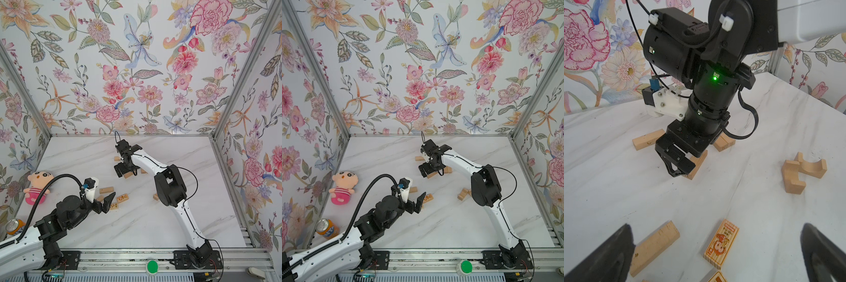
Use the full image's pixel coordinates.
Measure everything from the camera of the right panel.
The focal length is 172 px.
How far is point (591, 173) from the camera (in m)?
0.343
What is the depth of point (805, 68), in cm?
74.2
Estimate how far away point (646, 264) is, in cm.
24.2
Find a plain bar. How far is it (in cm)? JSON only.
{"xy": [654, 247], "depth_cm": 24.8}
